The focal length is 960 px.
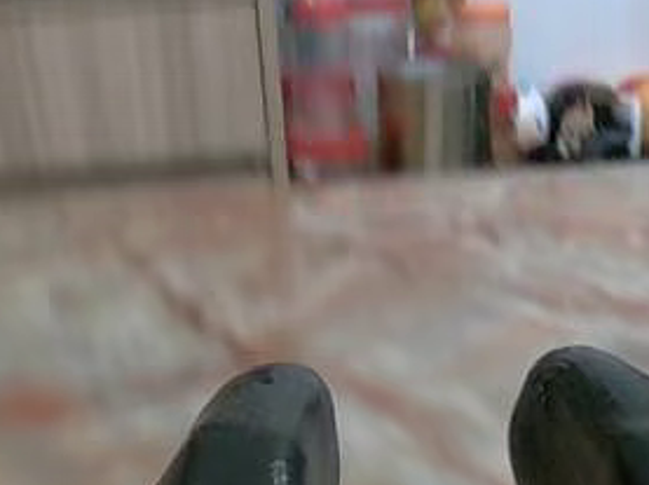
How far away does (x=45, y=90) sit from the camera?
0.911m

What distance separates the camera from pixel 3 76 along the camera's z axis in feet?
2.969

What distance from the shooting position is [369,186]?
813 millimetres

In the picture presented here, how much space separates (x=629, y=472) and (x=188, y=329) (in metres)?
0.490

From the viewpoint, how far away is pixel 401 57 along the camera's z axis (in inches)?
54.11

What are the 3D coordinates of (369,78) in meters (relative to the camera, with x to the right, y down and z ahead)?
(0.061, -0.215, 1.278)

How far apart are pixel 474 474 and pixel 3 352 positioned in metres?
0.283

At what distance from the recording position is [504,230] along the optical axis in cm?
69.7

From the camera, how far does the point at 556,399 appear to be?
0.091 meters

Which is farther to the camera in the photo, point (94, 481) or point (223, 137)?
point (223, 137)

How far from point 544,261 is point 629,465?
1.863 ft

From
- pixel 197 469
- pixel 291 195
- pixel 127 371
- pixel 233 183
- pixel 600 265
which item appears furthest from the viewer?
pixel 233 183

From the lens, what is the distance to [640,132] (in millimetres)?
1454

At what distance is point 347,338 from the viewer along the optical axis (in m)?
0.522

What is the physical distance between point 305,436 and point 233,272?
1.844ft

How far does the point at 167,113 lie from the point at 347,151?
31.5 centimetres

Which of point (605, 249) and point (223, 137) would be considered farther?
point (223, 137)

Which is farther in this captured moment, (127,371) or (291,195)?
(291,195)

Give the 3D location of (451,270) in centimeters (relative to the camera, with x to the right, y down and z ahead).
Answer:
(8.3, 1.9, 61.4)

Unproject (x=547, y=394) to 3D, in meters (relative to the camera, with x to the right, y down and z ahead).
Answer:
(0.023, 0.016, 0.095)

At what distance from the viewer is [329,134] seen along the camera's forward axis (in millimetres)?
1199

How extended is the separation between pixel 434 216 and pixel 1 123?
440mm

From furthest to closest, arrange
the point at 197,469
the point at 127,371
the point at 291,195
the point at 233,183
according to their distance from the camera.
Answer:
the point at 233,183, the point at 291,195, the point at 127,371, the point at 197,469
